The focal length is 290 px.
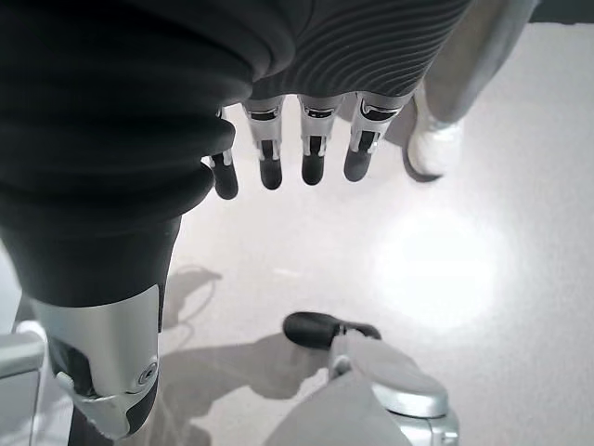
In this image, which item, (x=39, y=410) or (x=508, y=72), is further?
(x=508, y=72)

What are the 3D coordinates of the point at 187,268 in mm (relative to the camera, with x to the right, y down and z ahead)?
(-249, 98, 681)

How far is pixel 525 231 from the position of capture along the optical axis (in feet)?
1.934

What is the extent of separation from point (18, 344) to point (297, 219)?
0.522 meters

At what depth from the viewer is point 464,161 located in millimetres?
632

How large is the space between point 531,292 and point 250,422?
0.630 meters

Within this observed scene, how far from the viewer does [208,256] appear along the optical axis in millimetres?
679

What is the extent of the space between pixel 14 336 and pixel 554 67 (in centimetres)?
117.1

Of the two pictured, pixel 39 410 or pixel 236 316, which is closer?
pixel 39 410

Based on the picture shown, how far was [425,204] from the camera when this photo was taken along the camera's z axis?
62.9cm

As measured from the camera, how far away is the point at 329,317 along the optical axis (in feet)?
2.008

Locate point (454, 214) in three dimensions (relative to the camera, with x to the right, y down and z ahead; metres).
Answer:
(0.349, -0.027, 0.616)

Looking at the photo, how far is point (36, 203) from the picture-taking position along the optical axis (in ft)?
0.144

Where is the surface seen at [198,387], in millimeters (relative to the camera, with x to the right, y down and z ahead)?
(-205, 352, 630)

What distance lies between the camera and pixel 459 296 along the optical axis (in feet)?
1.926

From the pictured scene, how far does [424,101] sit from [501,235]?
1.047ft

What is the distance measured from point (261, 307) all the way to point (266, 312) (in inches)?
0.69

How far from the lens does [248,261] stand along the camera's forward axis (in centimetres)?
66.4

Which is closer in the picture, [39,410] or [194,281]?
[39,410]

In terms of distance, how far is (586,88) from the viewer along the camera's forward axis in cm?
62.1

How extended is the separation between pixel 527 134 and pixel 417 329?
487mm
